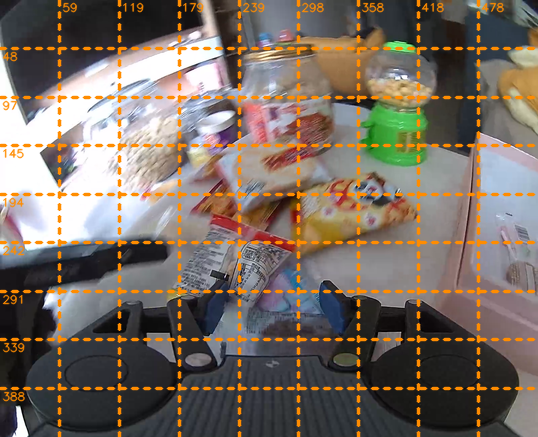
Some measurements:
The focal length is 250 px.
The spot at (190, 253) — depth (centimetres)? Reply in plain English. In this image, the depth of the spot at (190, 253) is roughly 22.6 cm.
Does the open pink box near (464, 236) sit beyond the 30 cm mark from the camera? no
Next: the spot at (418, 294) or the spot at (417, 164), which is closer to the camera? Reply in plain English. Of the spot at (418, 294) and the spot at (417, 164), the one in front from the camera's view is the spot at (418, 294).
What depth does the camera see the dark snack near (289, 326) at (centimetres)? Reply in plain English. The z-distance from the camera to the dark snack near (289, 326) is 15.1 cm.
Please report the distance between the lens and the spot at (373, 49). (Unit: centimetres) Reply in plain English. The distance from the camera to the spot at (373, 49) comes out to 102.7 cm.
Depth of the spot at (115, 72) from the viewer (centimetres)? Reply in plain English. The spot at (115, 72) lies at roughly 130.0 cm from the camera.
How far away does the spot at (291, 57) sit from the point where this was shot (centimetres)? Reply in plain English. In this image, the depth of the spot at (291, 57) is roughly 23.9 cm.
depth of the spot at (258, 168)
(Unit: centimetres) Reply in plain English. The spot at (258, 168) lies at roughly 24.2 cm from the camera.
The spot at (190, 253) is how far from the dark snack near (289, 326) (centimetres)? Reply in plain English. The actual distance between the dark snack near (289, 326) and the spot at (190, 253) is close to 12.2 cm.
